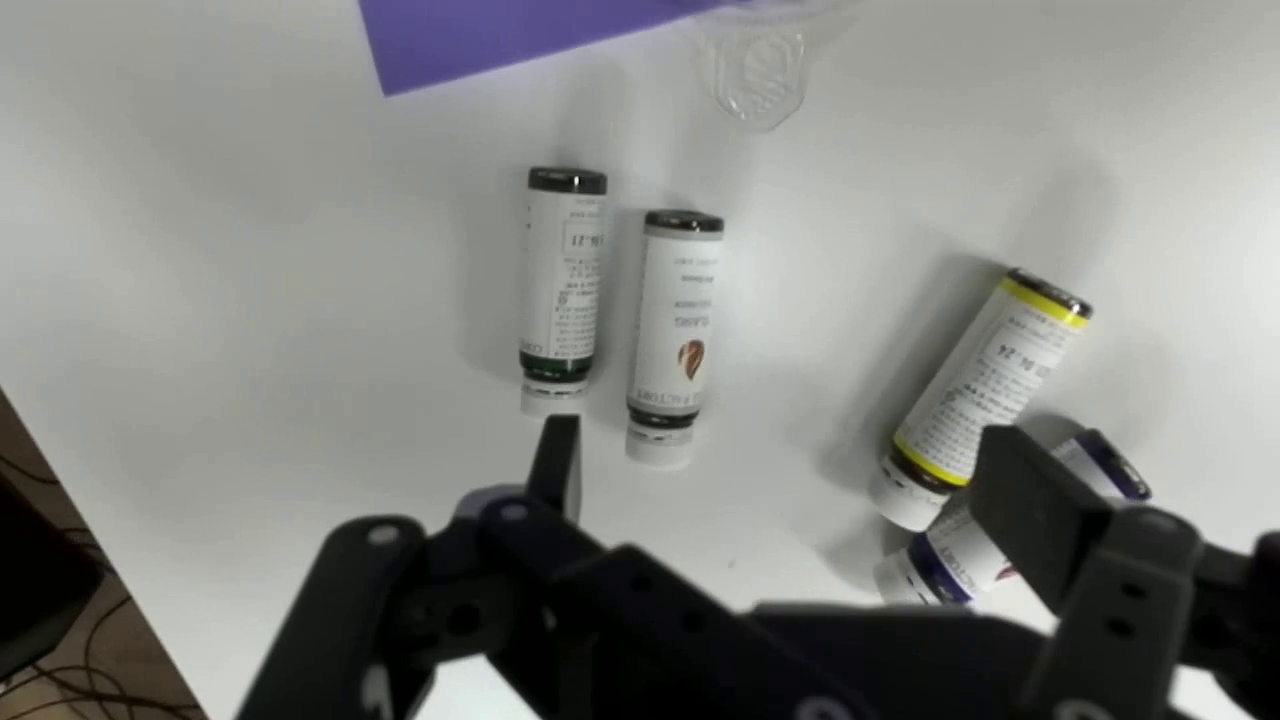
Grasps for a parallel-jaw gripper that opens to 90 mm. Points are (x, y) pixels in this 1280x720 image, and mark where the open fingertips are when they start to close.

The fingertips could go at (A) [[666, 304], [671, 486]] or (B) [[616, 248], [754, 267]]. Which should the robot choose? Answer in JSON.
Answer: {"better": "B", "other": "finger_hits_object"}

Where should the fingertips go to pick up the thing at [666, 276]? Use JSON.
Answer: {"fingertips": [[609, 331], [746, 352]]}

